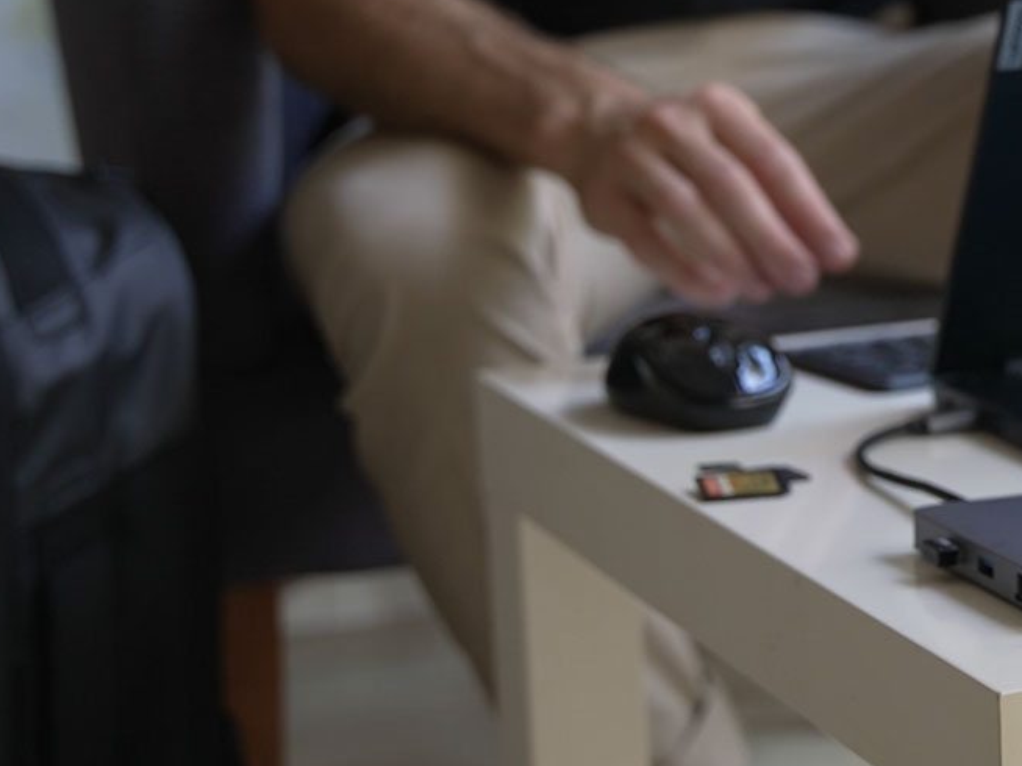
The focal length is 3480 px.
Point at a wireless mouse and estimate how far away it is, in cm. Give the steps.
Pixel: (697, 374)
Endpoints: (607, 365), (791, 382)
Size in pixels = sqrt((791 - 607)^2 + (382 - 365)^2) = 185 px
Actual size: about 8.2 cm
Depth = focal length * actual size / size in pixels = 3480 * 8.2 / 185 = 154.2 cm
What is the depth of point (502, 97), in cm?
184.9
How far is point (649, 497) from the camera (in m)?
1.442
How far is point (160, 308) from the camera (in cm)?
188.0
